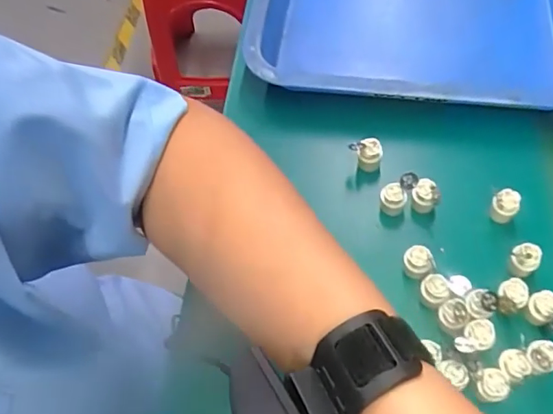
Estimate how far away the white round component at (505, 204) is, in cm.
42.3
